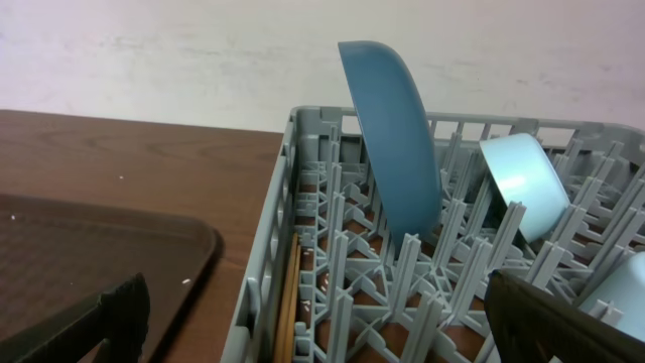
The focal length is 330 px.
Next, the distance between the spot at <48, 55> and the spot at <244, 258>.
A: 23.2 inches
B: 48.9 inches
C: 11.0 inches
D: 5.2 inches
A
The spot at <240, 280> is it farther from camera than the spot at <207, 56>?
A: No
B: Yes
A
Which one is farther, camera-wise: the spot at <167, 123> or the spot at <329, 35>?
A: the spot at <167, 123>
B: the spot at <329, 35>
A
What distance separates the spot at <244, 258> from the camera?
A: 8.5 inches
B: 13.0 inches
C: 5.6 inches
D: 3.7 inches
B
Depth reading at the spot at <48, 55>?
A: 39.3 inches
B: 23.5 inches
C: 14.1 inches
B
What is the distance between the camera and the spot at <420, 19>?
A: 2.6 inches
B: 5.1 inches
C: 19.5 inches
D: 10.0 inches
C
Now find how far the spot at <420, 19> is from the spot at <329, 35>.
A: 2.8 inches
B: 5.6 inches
B
